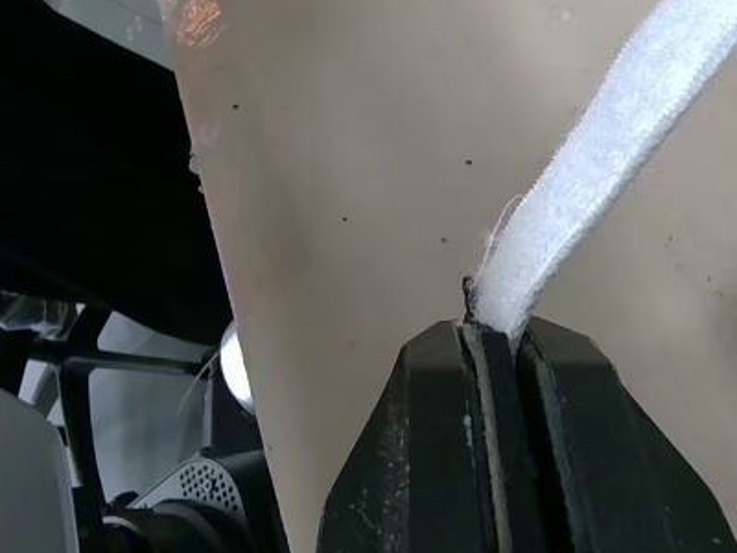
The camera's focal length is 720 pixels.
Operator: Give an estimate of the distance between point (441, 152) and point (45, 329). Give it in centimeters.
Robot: 115.5 cm.
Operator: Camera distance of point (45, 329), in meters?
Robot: 1.171 m.
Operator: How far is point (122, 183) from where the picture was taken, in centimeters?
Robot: 81.3 cm.
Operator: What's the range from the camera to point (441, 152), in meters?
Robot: 0.147 m.
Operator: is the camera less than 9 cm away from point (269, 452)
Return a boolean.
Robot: False
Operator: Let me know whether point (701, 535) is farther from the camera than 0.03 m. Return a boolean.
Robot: True
